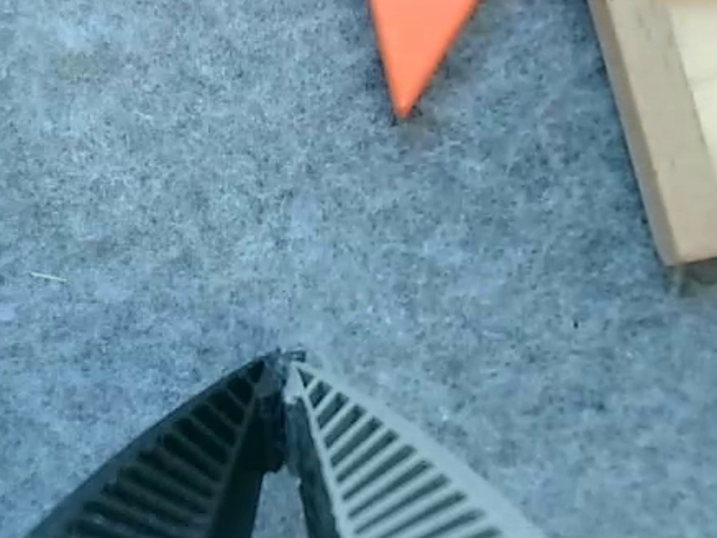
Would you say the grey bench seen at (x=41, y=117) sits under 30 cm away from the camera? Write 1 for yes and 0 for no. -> 1
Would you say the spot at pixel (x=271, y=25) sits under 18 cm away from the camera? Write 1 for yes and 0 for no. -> 1
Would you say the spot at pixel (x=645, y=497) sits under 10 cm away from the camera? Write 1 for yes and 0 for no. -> 0
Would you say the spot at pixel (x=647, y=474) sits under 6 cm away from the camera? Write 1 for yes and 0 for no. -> 0
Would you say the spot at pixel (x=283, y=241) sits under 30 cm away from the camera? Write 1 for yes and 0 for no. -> 1
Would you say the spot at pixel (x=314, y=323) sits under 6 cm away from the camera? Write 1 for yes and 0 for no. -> 0
